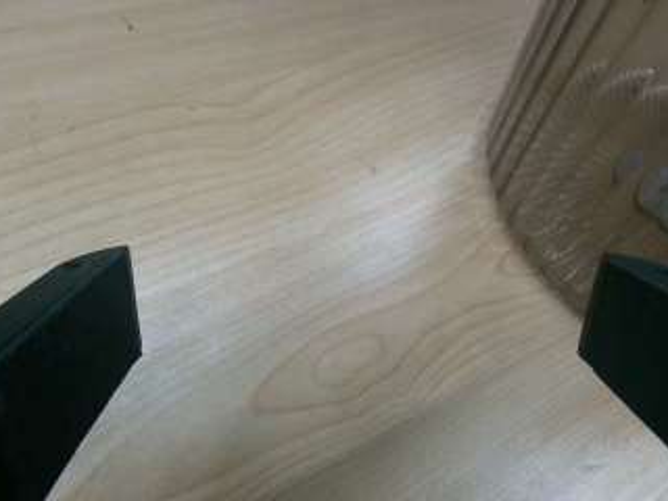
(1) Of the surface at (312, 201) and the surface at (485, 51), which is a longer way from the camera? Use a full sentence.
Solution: Between the surface at (312, 201) and the surface at (485, 51), the greater distance from the camera belongs to the surface at (485, 51).
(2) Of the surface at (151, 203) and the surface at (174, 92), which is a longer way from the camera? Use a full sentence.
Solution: Between the surface at (151, 203) and the surface at (174, 92), the greater distance from the camera belongs to the surface at (174, 92).
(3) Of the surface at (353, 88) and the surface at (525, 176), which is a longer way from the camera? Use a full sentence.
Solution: Between the surface at (353, 88) and the surface at (525, 176), the greater distance from the camera belongs to the surface at (353, 88).
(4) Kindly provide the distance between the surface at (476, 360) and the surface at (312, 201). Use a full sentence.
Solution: Between the surface at (476, 360) and the surface at (312, 201), the distance is 80 mm.
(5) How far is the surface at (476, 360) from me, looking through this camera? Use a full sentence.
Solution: The distance between the camera and the surface at (476, 360) comes out to 146 mm.
